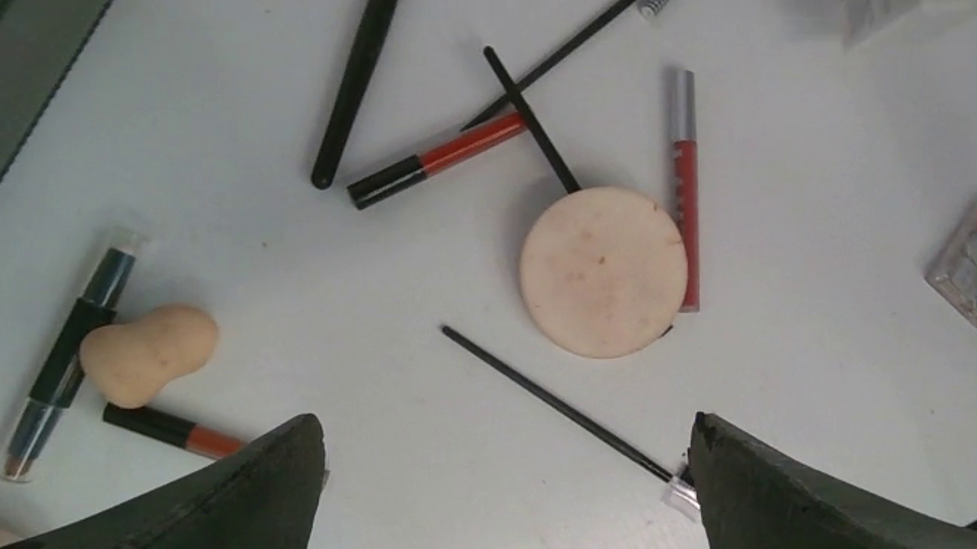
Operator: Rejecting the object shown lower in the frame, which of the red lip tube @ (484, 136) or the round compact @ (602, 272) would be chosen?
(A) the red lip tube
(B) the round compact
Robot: (A) the red lip tube
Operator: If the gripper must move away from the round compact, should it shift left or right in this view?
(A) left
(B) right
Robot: (A) left
